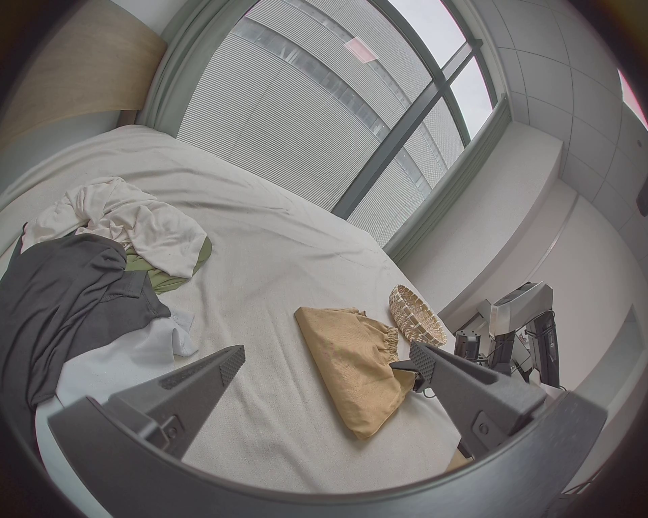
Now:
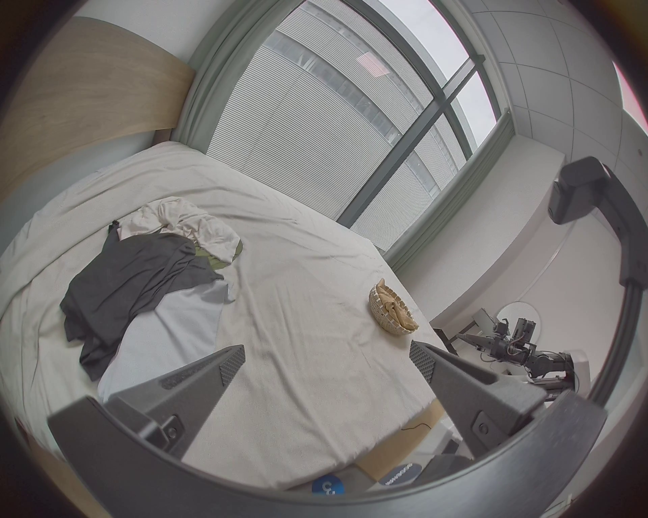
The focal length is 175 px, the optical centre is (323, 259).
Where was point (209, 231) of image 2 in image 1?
[154, 226]
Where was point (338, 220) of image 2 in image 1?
[333, 211]
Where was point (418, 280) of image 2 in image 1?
[419, 274]
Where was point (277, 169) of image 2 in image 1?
[261, 153]
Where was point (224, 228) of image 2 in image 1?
[181, 221]
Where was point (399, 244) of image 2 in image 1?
[398, 236]
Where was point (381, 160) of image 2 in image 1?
[379, 143]
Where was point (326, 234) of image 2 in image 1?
[324, 227]
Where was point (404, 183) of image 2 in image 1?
[404, 170]
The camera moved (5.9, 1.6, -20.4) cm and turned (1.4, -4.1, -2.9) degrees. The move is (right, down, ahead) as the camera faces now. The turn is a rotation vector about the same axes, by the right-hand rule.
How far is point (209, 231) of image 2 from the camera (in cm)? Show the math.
Same point in image 1: (154, 226)
Lens distortion: too large to triangulate
Depth ≈ 44.7 cm
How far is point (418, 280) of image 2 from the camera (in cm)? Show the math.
Same point in image 1: (419, 274)
Lens distortion: too large to triangulate
Depth ≈ 201.0 cm
